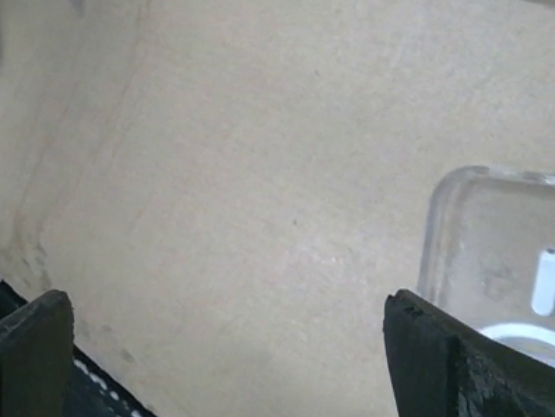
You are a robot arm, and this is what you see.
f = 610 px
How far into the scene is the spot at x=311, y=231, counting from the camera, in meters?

The estimated depth of the spot at x=311, y=231 from the camera is 0.243 meters.

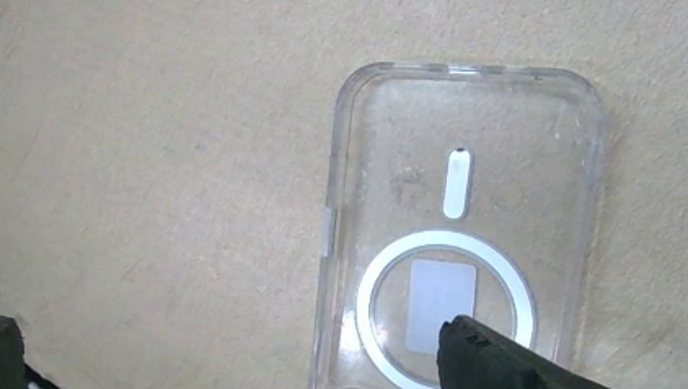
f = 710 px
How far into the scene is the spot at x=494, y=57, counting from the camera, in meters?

The estimated depth of the spot at x=494, y=57 from the camera is 0.214 meters.

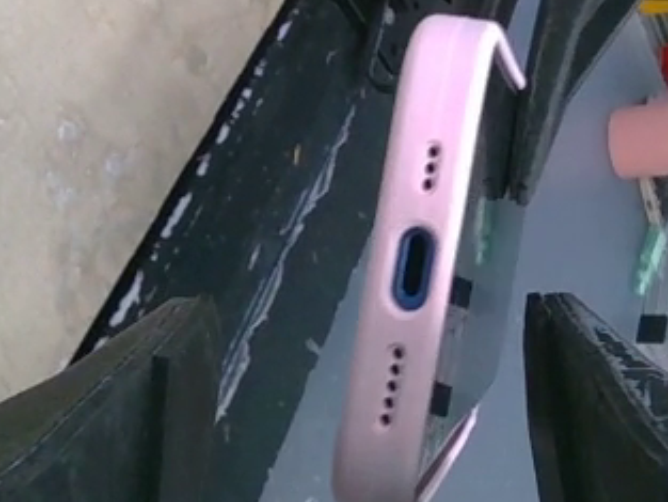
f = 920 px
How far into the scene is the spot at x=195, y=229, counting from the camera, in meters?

The estimated depth of the spot at x=195, y=229 from the camera is 0.394 meters.

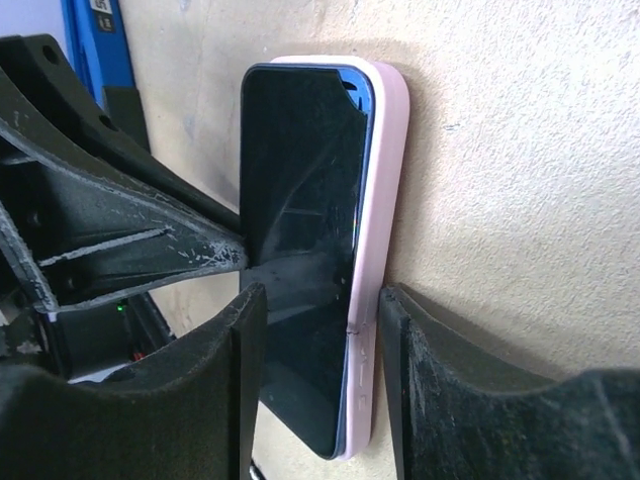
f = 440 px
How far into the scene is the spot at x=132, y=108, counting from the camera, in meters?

The estimated depth of the spot at x=132, y=108 from the camera is 0.320 meters.

